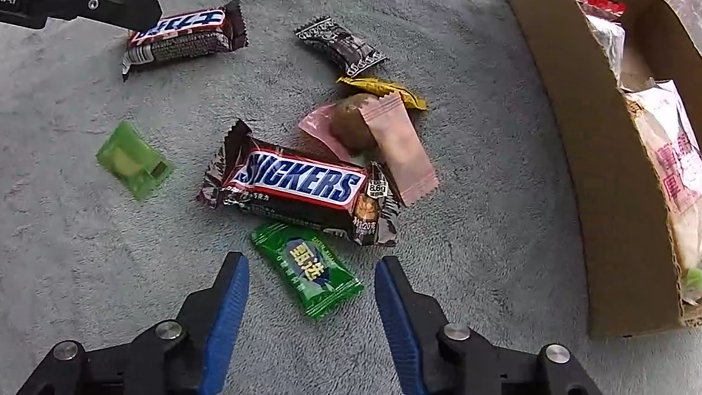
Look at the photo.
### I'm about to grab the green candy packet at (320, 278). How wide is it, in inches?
0.8 in

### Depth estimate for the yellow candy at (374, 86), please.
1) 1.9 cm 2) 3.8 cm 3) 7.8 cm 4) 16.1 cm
4) 16.1 cm

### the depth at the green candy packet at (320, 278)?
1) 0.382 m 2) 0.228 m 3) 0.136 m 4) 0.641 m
3) 0.136 m

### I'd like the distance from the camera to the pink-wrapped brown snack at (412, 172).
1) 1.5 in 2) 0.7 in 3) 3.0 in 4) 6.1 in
4) 6.1 in

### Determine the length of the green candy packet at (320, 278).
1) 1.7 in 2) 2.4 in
1) 1.7 in

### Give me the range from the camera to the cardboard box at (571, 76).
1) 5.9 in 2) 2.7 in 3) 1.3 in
1) 5.9 in

